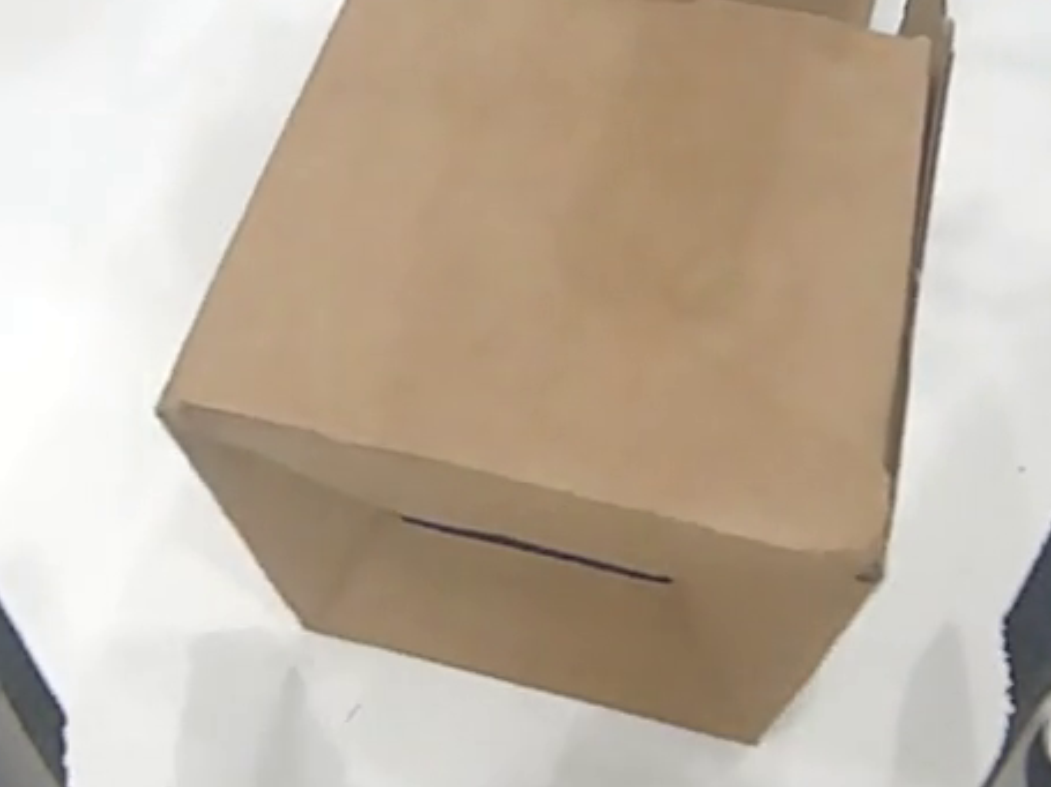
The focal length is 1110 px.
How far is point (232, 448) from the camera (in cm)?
13.3
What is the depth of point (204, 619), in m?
0.195
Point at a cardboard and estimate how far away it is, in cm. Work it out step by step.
Position in the image: (541, 375)
Endpoints: (237, 233), (908, 352)
Span in pixels = √((908 - 237)² + (352 - 233)²) = 681 px
Physical span ≈ 8.1 cm
Depth = focal length × physical span / span in pixels = 1110 × 8.1 / 681 = 13.2 cm
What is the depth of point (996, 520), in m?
0.201
